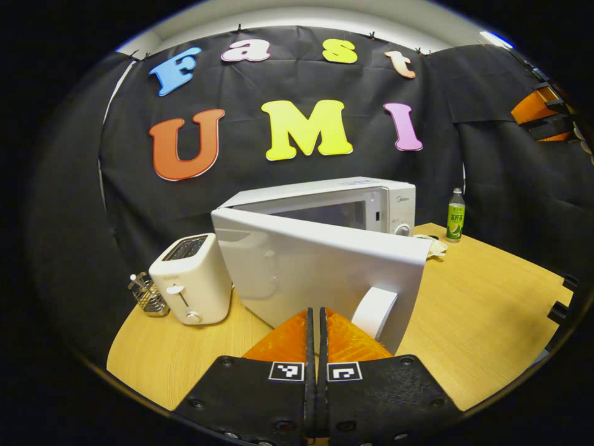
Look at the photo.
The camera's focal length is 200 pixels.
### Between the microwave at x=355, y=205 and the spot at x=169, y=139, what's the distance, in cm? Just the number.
67.4

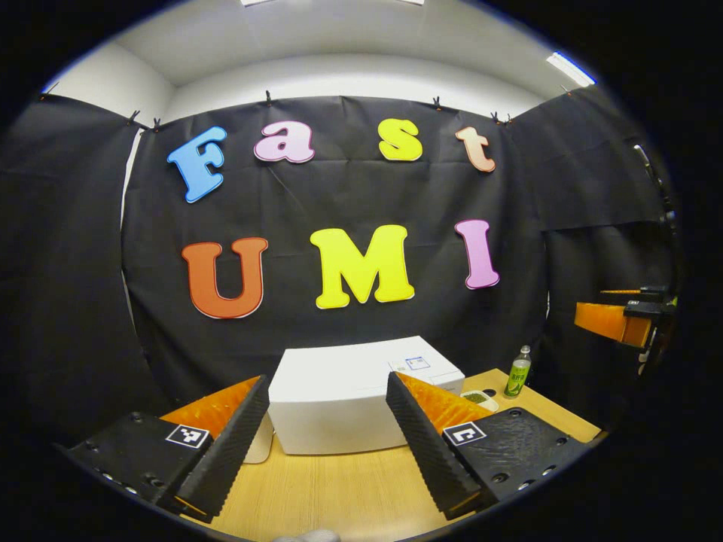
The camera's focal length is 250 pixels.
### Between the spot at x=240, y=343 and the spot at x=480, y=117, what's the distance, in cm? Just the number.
150.7

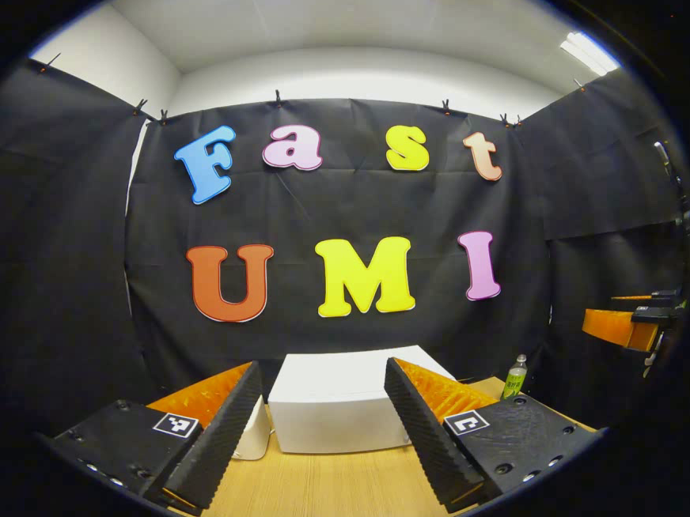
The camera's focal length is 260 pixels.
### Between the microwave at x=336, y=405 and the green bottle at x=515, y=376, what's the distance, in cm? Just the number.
49.7

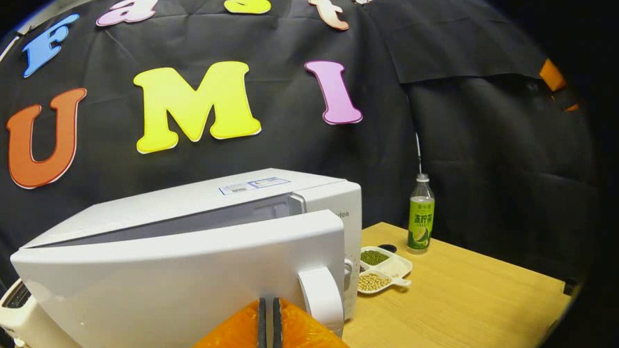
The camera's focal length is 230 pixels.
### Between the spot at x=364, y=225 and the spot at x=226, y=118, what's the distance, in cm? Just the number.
59.0

